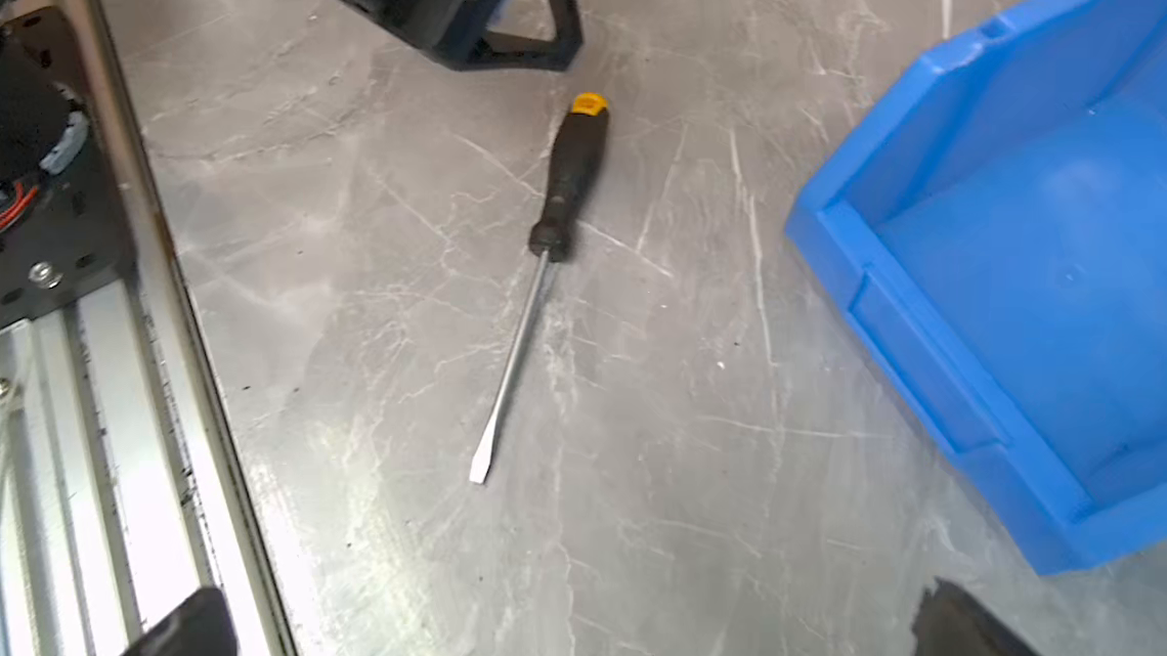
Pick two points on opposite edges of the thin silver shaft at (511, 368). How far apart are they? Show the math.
Actual size ≈ 10.0 cm
Endpoints: (475, 482), (547, 256)
Apparent size = √((547 - 475)² + (482 - 256)²) = 237 px
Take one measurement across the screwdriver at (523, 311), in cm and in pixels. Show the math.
Actual size ≈ 18.1 cm
Endpoints: (470, 474), (596, 94)
Apparent size = √((596 - 470)² + (474 - 94)²) = 400 px
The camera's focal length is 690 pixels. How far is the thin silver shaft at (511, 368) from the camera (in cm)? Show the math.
Distance from the camera = focal length · actual size / apparent size = 690 · 10.0 / 237 = 29.1 cm
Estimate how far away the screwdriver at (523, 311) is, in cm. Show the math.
Distance from the camera = focal length · actual size / apparent size = 690 · 18.1 / 400 = 31.2 cm
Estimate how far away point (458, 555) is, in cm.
27.5
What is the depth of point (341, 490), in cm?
28.8
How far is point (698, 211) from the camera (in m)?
0.35
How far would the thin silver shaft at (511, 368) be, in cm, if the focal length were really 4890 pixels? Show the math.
Distance from the camera = focal length · actual size / apparent size = 4890 · 10.0 / 237 = 206.3 cm
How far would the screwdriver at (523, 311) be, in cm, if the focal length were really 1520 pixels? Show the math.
Distance from the camera = focal length · actual size / apparent size = 1520 · 18.1 / 400 = 68.8 cm
